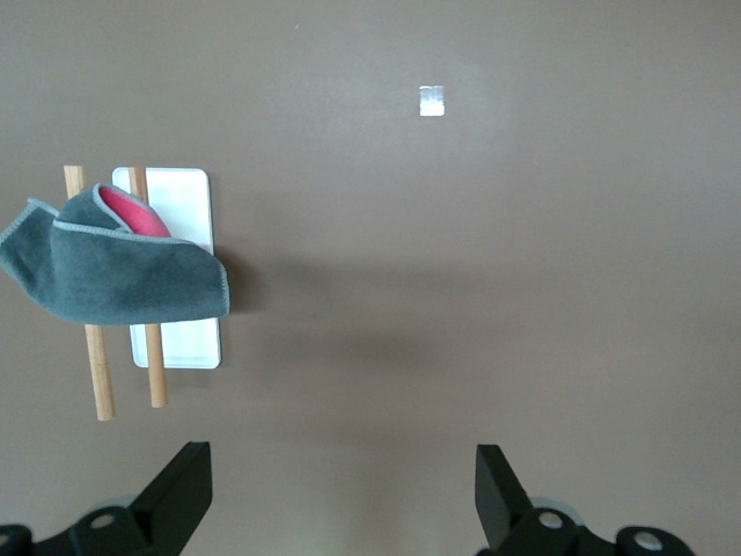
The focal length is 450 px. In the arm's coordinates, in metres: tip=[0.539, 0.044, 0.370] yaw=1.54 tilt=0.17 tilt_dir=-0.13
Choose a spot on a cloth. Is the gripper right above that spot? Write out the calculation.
Cloth: pixel (117, 272)
Where the gripper would land: (370, 254)
Offset right in the picture ≈ -0.222 m
Offset up in the picture ≈ 0.012 m (measured parallel to the ground, though from here the point appears below the landing spot)
Picture right, in the arm's axes = (cos(yaw), sin(yaw)) = (cos(1.54), sin(1.54)) = (0.031, 1.000)
Picture up, in the arm's axes = (-sin(yaw), cos(yaw)) = (-1.000, 0.031)
Move = offset right × picture right + offset up × picture up = -0.222 × (0.031, 1.000) + 0.012 × (-1.000, 0.031) = (-0.019, -0.222) m
Goal = tip + move = (0.539, 0.044) + (-0.019, -0.222) = (0.520, -0.178) m
Length of the move = √((-0.019)² + (-0.222)²) = 0.223 m
Lined up (within 0.02 m)? 0.223 ≥ 0.02, so no
